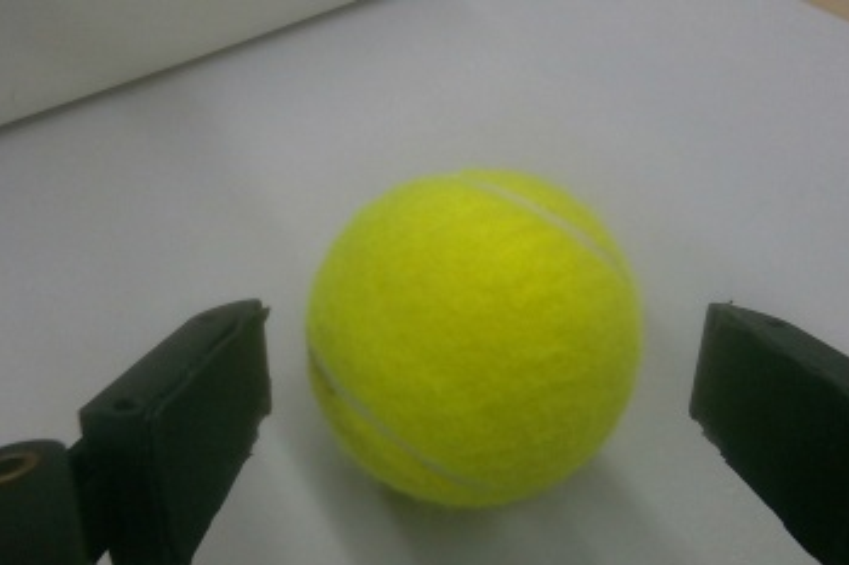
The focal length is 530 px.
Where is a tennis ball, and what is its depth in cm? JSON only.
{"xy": [471, 316], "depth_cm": 8.1}
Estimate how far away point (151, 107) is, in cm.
20.4
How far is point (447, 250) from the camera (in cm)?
8.5
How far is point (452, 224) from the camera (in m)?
0.087
